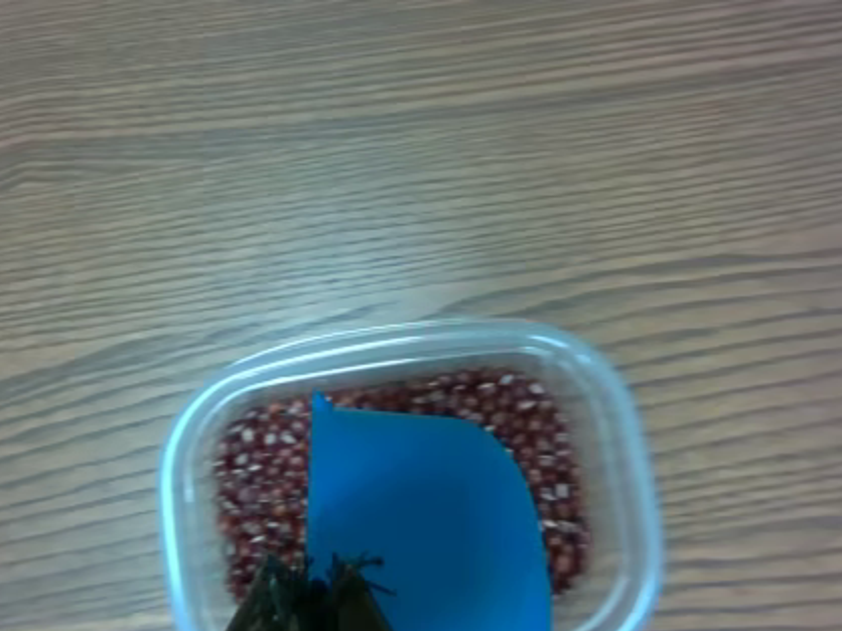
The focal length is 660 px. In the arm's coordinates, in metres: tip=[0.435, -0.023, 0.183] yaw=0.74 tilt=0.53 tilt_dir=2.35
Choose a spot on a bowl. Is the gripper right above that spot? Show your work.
Bowl: at (369, 355)
Spot straight below the gripper: (337, 486)
Gap right in the picture ~ 0.011 m
Gap up in the picture ~ 0.049 m
Picture right, in the arm's axes = (cos(yaw), sin(yaw)) = (cos(0.74), sin(0.74)) = (0.738, 0.674)
Picture up, in the arm's axes = (-sin(yaw), cos(yaw)) = (-0.674, 0.738)
Move = gap right * picture right + gap up * picture up = 0.011 * (0.738, 0.674) + 0.049 * (-0.674, 0.738) = (-0.025, 0.044) m
New position = tip + move = (0.435, -0.023) + (-0.025, 0.044) = (0.410, 0.021) m
Length of the move = sqrt((-0.025)**2 + 0.044**2) = 0.051 m
Lined up (within 0.02 m)? 0.051 >= 0.02, so no
